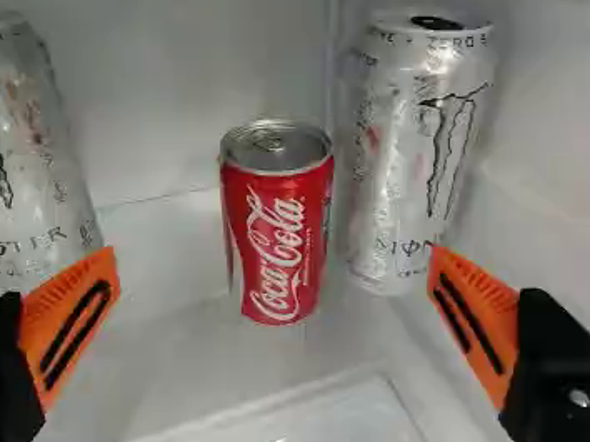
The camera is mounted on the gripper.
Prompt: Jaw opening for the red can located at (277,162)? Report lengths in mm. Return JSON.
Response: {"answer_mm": 51}

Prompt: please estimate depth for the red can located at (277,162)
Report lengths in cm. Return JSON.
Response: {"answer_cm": 18.0}

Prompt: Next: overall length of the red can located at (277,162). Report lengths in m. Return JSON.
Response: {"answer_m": 0.111}

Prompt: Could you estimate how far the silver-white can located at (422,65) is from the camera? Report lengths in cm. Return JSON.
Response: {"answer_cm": 16.5}

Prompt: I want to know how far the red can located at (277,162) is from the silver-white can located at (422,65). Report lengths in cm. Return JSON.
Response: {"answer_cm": 7.4}

